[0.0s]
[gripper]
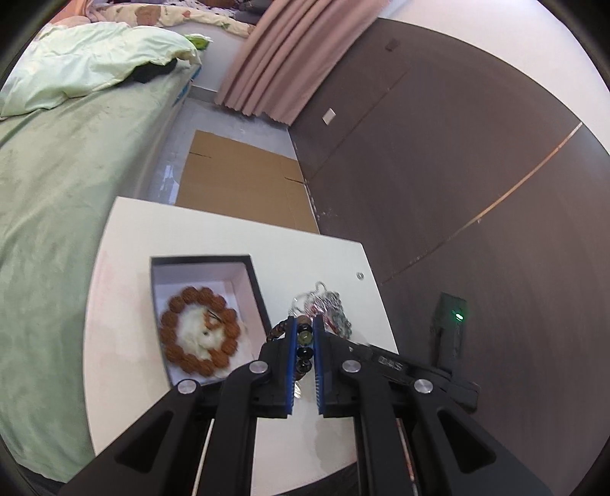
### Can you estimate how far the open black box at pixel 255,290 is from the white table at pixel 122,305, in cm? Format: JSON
{"result_cm": 14.6}

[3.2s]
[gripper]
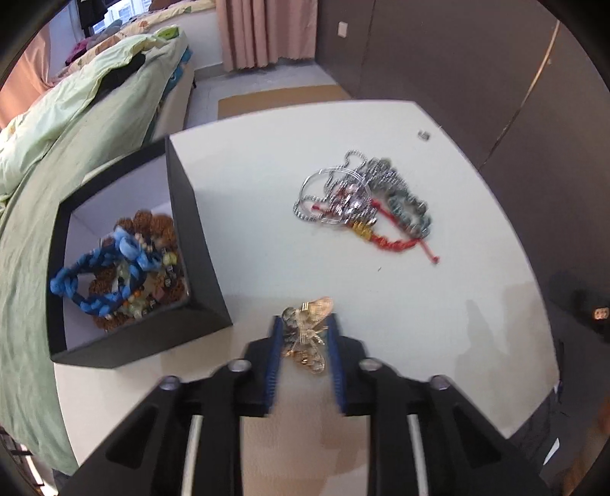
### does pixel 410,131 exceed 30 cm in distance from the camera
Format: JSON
{"result": false}

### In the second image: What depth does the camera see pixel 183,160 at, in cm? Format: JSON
{"result_cm": 18.1}

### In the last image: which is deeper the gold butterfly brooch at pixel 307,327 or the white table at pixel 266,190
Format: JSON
{"result": "white table"}

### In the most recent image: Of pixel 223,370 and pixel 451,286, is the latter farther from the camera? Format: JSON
{"result": true}

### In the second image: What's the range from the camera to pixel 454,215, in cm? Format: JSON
{"result_cm": 16.0}

